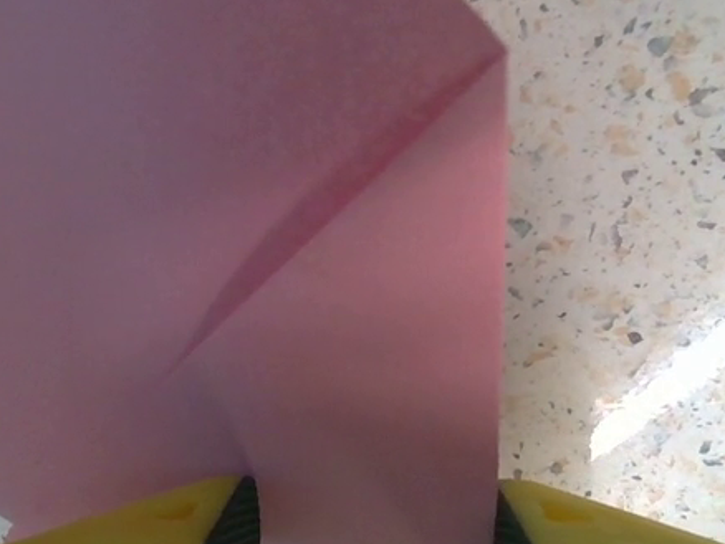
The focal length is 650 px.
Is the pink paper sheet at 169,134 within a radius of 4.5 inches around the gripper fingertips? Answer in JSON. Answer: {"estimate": true}
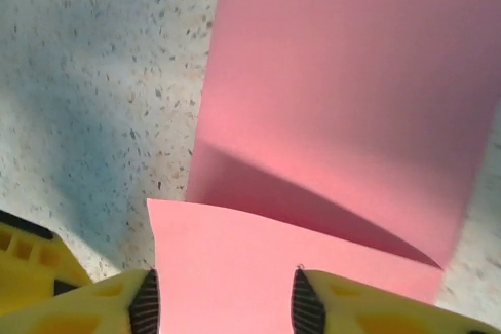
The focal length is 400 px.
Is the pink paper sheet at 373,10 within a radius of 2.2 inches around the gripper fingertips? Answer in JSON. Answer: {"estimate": false}
